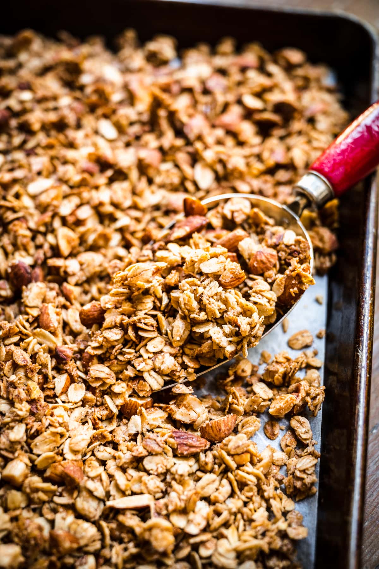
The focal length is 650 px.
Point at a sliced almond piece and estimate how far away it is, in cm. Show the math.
Location: (132, 502)
Endpoints: (105, 504), (153, 499)
Span in the image = √((153 - 105)² + (504 - 499)²) = 48 px
Physical span ≈ 1.9 cm
Depth = focal length · physical span / span in the image = 650 · 1.9 / 48 = 25.7 cm
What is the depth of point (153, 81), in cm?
37.8
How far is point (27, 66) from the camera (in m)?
0.38
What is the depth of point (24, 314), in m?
0.30
